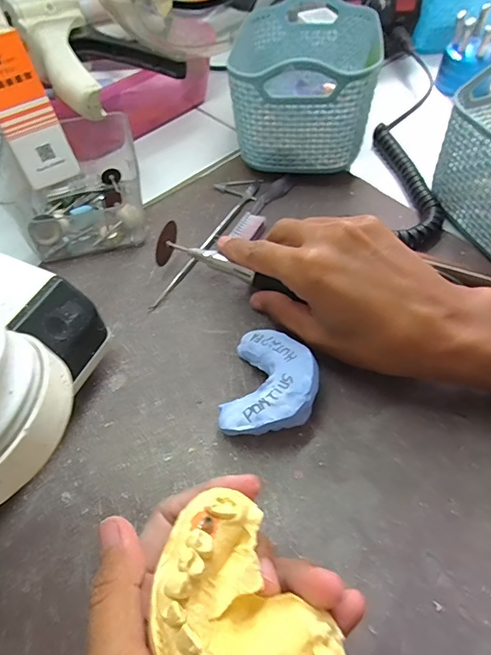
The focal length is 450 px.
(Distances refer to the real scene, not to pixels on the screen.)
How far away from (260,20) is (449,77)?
0.20 m

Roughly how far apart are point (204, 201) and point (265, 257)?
14.4cm

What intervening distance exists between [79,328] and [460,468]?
0.23 metres

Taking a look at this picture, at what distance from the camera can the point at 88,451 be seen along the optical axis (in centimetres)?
25.6

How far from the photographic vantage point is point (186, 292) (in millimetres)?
324

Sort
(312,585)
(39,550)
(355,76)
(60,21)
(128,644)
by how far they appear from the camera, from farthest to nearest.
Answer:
(60,21) > (355,76) > (39,550) > (312,585) > (128,644)

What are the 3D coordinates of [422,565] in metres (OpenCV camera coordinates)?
(0.088, 0.119, 0.226)

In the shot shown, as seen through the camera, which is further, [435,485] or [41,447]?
[435,485]

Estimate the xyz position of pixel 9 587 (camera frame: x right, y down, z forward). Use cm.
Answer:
(-11.5, 12.7, 21.6)

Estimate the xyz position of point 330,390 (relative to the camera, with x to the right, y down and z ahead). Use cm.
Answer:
(5.3, 4.0, 28.1)

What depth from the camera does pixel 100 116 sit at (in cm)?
33.9

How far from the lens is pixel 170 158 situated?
0.45 metres

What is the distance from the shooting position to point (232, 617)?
0.16m

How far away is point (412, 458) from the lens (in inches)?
10.07

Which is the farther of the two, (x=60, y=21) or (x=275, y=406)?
(x=60, y=21)

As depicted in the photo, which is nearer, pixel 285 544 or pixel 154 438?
pixel 285 544

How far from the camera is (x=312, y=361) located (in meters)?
0.25

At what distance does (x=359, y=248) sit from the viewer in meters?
0.24

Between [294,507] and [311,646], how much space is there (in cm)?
9.0

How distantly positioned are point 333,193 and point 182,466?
0.853 feet

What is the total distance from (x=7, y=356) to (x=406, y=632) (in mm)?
212

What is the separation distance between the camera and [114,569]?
16.0cm

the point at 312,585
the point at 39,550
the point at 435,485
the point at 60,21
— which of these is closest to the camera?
the point at 312,585
